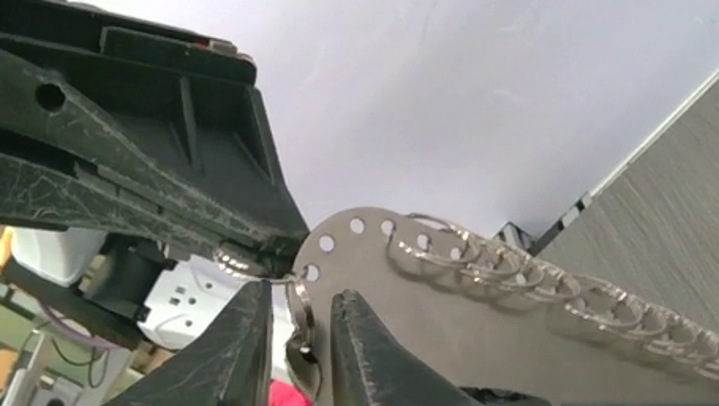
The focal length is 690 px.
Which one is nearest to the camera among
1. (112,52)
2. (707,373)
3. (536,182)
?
(707,373)

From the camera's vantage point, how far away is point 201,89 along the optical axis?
0.708 ft

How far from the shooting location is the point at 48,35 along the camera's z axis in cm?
21.0

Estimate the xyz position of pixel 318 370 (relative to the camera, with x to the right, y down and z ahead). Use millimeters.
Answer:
(-10, 40, 163)

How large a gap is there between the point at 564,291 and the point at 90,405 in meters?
0.793

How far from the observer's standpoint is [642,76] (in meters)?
0.712

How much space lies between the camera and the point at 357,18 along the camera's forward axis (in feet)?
2.269

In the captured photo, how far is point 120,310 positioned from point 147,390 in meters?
0.473

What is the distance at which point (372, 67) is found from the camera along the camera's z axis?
2.347 ft

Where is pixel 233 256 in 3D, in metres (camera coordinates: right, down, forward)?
(-0.032, 0.014, 0.170)

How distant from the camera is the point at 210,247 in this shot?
6.74 inches

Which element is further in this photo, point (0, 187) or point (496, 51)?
point (496, 51)

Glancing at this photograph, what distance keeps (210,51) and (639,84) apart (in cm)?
60.1

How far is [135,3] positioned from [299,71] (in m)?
0.182

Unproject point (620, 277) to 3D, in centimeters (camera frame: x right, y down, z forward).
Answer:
(21.4, 6.2, 57.7)

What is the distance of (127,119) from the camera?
0.204 m

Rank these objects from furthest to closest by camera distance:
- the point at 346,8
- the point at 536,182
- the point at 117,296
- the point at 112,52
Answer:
the point at 536,182 > the point at 346,8 > the point at 117,296 > the point at 112,52

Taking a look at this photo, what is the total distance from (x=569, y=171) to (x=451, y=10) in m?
0.224

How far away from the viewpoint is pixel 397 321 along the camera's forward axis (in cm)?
16.0

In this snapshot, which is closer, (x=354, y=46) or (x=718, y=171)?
(x=718, y=171)

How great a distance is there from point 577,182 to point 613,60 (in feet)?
0.452

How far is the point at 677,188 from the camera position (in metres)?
0.577

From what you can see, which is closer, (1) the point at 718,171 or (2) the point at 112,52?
(2) the point at 112,52
